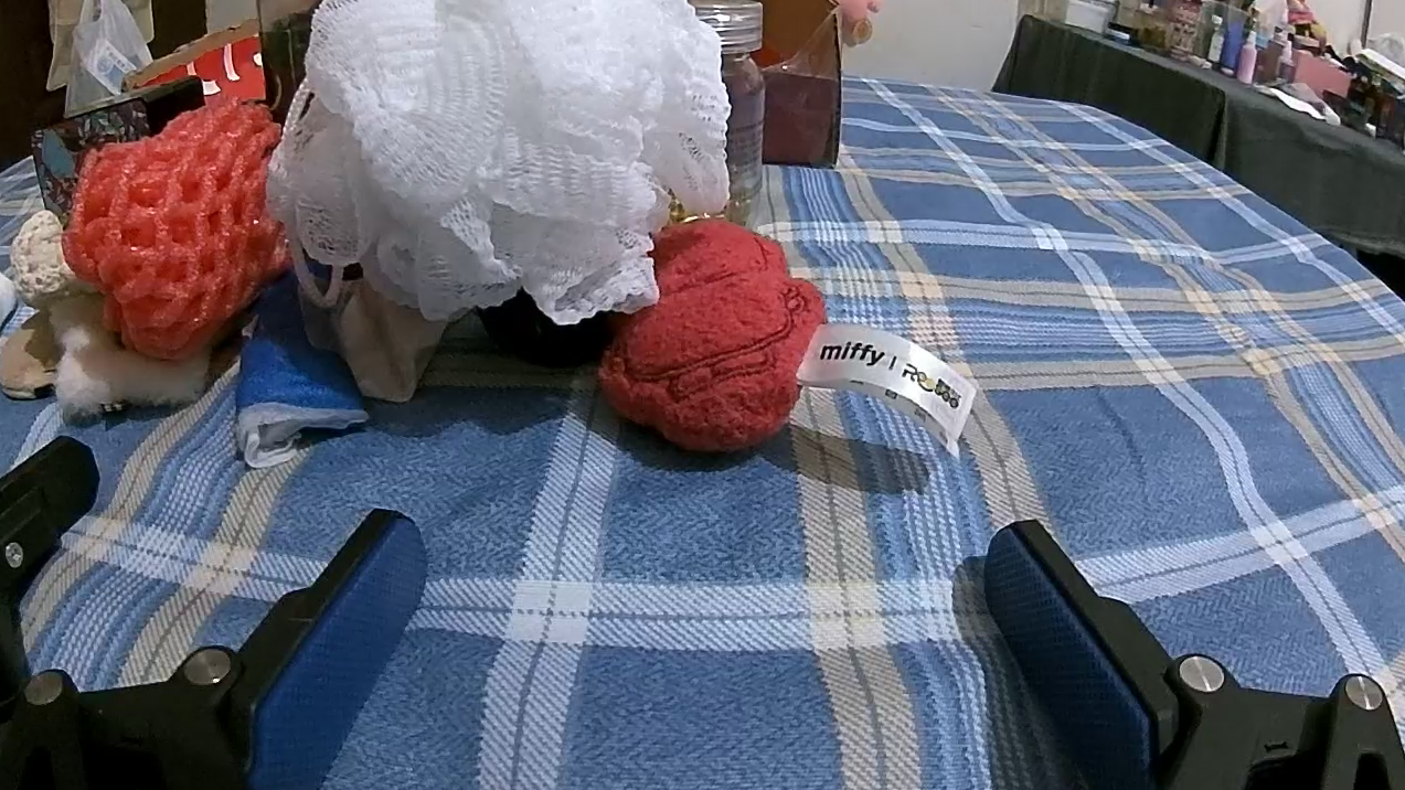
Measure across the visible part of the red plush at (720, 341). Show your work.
Real span ≈ 3.0 cm
Edges: (646, 309), (795, 374)
Span in pixels = √((795 − 646)² + (374 − 309)²) = 163 px
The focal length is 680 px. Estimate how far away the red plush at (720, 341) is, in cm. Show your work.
Depth = focal length × real span ÷ span in pixels = 680 × 3.0 ÷ 163 = 12.5 cm
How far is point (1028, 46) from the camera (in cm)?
119.0
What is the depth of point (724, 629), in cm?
9.5
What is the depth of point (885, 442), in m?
0.134
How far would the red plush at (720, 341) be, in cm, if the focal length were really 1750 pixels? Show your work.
Depth = focal length × real span ÷ span in pixels = 1750 × 3.0 ÷ 163 = 32.2 cm
